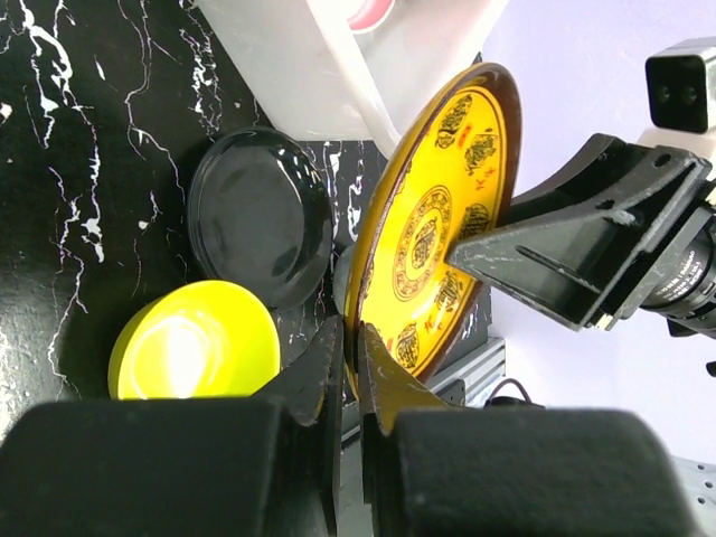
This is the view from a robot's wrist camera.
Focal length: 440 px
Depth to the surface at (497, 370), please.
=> 826 mm
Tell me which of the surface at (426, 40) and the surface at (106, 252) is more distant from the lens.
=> The surface at (426, 40)
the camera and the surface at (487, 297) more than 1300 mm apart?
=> No
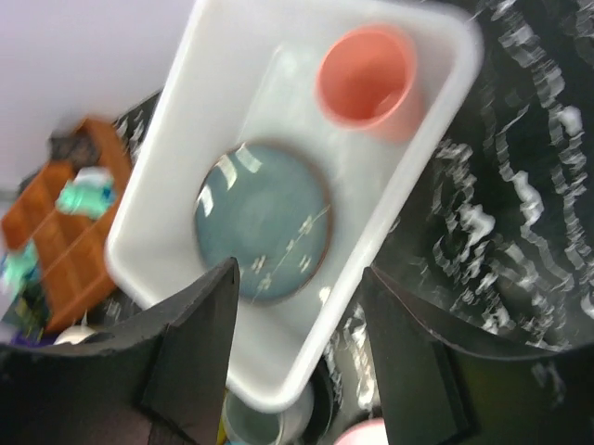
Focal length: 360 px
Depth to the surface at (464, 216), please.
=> 392 mm
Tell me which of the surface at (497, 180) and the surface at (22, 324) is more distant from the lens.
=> The surface at (22, 324)
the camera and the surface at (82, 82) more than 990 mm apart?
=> No
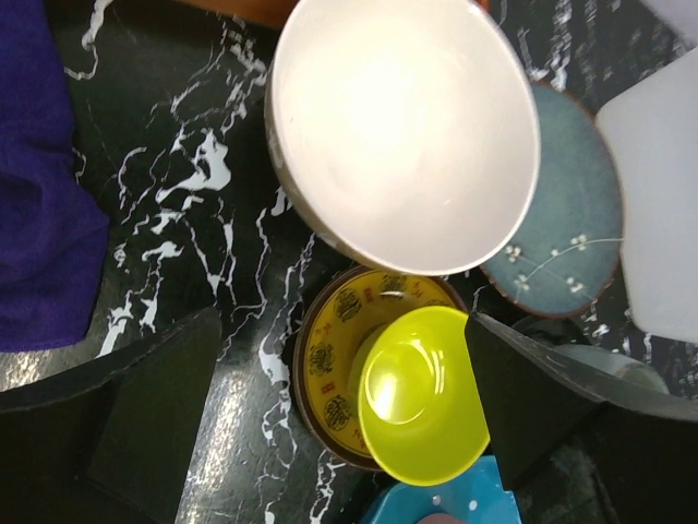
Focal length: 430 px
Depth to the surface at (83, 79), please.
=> 250 mm
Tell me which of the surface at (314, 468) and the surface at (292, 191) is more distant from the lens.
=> The surface at (314, 468)
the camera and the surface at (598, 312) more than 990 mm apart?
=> No
